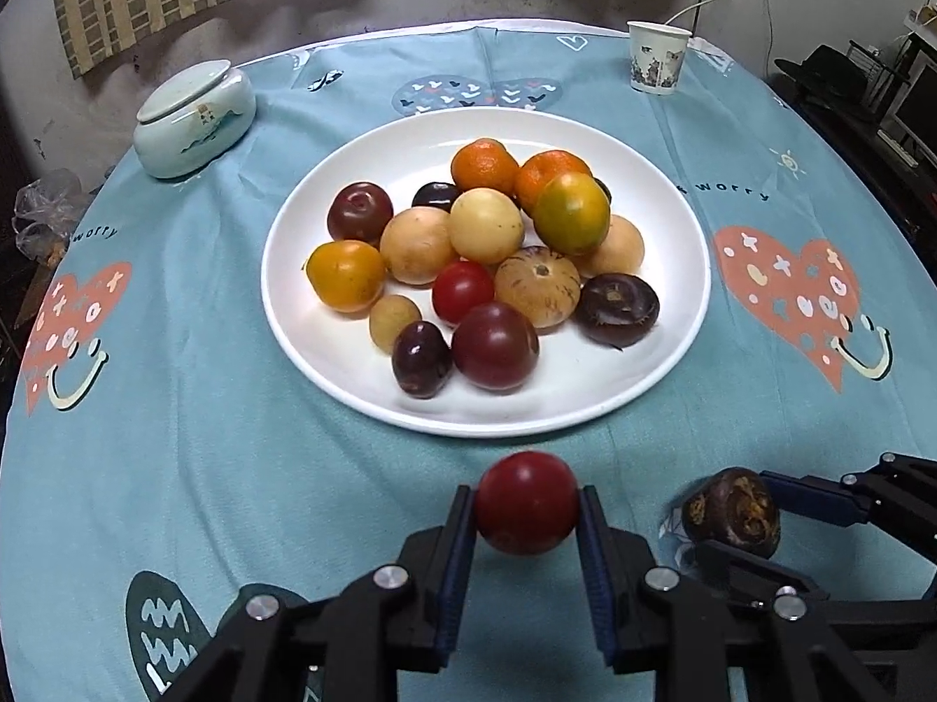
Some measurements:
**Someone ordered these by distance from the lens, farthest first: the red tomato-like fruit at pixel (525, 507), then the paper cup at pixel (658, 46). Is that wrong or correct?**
wrong

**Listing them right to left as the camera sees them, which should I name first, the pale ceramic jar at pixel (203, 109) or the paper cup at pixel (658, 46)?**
the paper cup

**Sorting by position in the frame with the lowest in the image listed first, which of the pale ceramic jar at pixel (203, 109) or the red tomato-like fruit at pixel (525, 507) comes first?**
the red tomato-like fruit

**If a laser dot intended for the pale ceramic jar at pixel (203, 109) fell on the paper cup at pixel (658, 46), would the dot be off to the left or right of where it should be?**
right

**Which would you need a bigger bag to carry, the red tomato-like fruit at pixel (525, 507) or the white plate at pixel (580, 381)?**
the white plate

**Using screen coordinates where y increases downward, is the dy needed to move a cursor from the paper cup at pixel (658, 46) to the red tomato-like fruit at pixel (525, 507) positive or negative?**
positive

